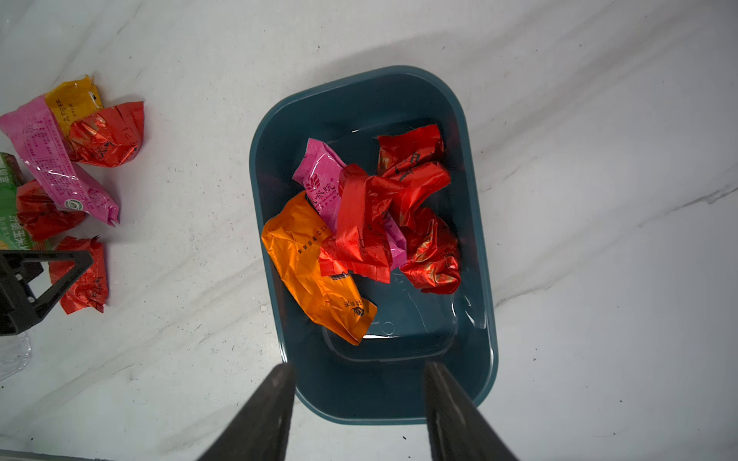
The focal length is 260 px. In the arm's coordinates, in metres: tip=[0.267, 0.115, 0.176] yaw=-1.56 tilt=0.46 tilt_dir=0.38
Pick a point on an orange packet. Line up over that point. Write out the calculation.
Orange packet: pixel (329, 298)
Where the gripper would land: (392, 281)
Gap right in the picture ≈ -0.052 m
Gap up in the picture ≈ -0.009 m
Picture right, in the arm's axes = (cos(yaw), sin(yaw)) = (cos(-1.56), sin(-1.56)) = (0.011, -1.000)
Picture up, in the arm's axes = (-sin(yaw), cos(yaw)) = (1.000, 0.011)
Move = gap right × picture right + gap up × picture up = -0.052 × (0.011, -1.000) + (-0.009) × (1.000, 0.011) = (-0.010, 0.052) m
Target = tip + move = (0.267, 0.115) + (-0.010, 0.052) = (0.257, 0.167) m
Length of the move = √((-0.010)² + 0.052²) = 0.053 m
Lined up before the move (within 0.02 m)? 0.053 ≥ 0.02, so no
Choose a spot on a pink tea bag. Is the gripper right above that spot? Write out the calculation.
Pink tea bag: pixel (321, 165)
Where the gripper would land: (392, 281)
Gap right in the picture ≈ -0.057 m
Gap up in the picture ≈ 0.097 m
Picture right, in the arm's axes = (cos(yaw), sin(yaw)) = (cos(-1.56), sin(-1.56)) = (0.011, -1.000)
Picture up, in the arm's axes = (-sin(yaw), cos(yaw)) = (1.000, 0.011)
Move = gap right × picture right + gap up × picture up = -0.057 × (0.011, -1.000) + 0.097 × (1.000, 0.011) = (0.096, 0.058) m
Target = tip + move = (0.267, 0.115) + (0.096, 0.058) = (0.363, 0.173) m
Length of the move = √(0.096² + 0.058²) = 0.112 m
Lined up (within 0.02 m)? 0.112 ≥ 0.02, so no
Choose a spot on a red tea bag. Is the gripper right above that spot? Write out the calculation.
Red tea bag: pixel (431, 267)
Where the gripper would land: (392, 281)
Gap right in the picture ≈ 0.033 m
Gap up in the picture ≈ 0.021 m
Picture right, in the arm's axes = (cos(yaw), sin(yaw)) = (cos(-1.56), sin(-1.56)) = (0.011, -1.000)
Picture up, in the arm's axes = (-sin(yaw), cos(yaw)) = (1.000, 0.011)
Move = gap right × picture right + gap up × picture up = 0.033 × (0.011, -1.000) + 0.021 × (1.000, 0.011) = (0.021, -0.033) m
Target = tip + move = (0.267, 0.115) + (0.021, -0.033) = (0.288, 0.082) m
Length of the move = √(0.021² + (-0.033)²) = 0.039 m
Lined up (within 0.02 m)? 0.039 ≥ 0.02, so no
